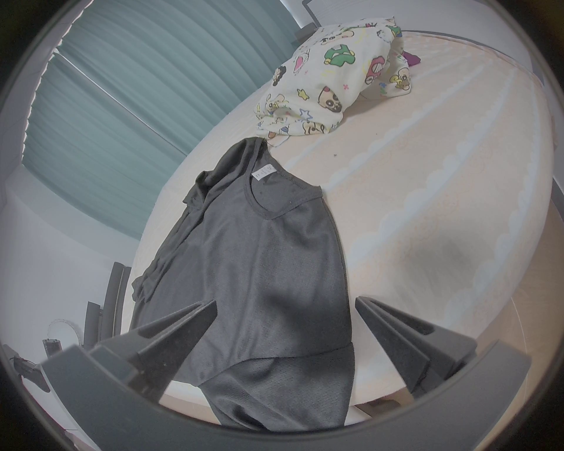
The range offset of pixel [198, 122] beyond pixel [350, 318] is 1098 millimetres.
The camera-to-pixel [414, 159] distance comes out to 106 millimetres.
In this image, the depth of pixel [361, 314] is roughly 83 millimetres.
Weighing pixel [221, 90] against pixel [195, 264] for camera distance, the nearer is pixel [195, 264].
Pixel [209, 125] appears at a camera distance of 1239 millimetres.
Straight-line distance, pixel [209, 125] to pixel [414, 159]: 1679 millimetres.
